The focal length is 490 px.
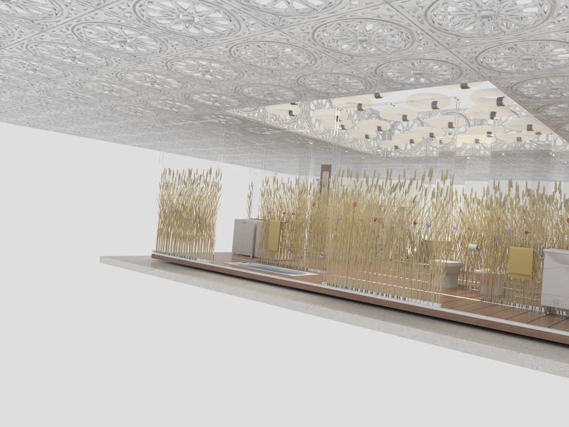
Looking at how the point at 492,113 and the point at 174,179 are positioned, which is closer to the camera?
the point at 492,113

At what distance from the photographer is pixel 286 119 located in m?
10.6

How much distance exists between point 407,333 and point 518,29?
329cm

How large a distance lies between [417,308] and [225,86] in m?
4.14

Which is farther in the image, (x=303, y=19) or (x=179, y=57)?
(x=179, y=57)

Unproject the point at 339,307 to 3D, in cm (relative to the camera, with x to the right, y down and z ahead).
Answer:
(72, 123, 641)

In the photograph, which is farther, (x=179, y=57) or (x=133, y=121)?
(x=133, y=121)

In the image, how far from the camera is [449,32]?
458cm

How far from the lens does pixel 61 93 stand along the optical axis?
8.75 meters

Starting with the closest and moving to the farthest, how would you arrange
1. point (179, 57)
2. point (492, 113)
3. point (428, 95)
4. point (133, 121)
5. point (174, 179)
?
1. point (179, 57)
2. point (428, 95)
3. point (492, 113)
4. point (174, 179)
5. point (133, 121)

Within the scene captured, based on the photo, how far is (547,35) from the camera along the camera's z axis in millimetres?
4459

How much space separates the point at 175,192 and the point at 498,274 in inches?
233

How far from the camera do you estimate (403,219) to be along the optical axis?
21.1ft

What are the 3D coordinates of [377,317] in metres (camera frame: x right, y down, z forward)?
(1.12, 1.26, 5.95)

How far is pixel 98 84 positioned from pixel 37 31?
2.30m

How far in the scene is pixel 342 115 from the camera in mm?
7140

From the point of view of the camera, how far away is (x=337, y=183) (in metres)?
7.13

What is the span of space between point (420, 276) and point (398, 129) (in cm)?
194

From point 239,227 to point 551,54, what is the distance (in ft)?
24.6

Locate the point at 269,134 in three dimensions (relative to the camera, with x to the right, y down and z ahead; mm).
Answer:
(-303, -1561, 9786)

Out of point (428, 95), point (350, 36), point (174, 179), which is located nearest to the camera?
point (350, 36)

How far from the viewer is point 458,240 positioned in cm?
845

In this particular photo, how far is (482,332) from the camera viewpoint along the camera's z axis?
5.58m
